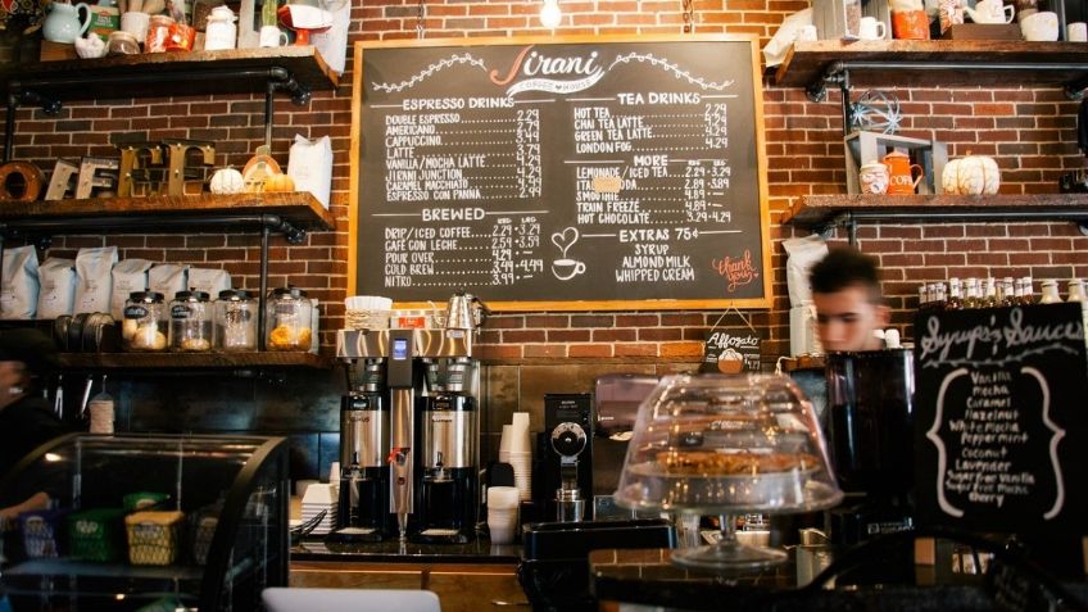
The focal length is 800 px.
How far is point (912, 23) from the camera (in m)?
3.53
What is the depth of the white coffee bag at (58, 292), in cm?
364.6
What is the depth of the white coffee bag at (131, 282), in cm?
365.6
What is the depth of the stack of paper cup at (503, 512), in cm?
290.0
